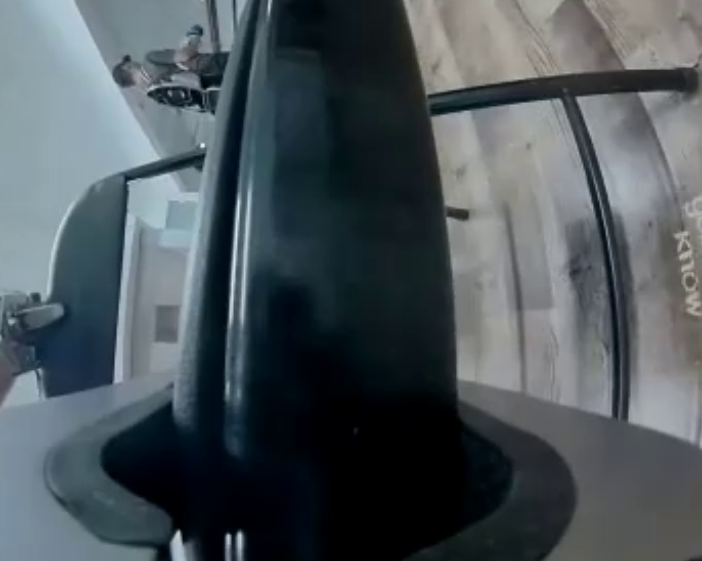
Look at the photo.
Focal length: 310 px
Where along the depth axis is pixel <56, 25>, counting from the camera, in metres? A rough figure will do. Its depth is about 1.27 metres.
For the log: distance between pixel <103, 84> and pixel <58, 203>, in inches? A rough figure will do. 90 inches or so.
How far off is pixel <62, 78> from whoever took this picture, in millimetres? 1823 millimetres.
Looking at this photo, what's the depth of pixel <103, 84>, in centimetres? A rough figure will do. The depth is 209 centimetres.
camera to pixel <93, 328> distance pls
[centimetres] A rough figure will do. I'd say 42 centimetres.
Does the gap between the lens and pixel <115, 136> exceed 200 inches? No.
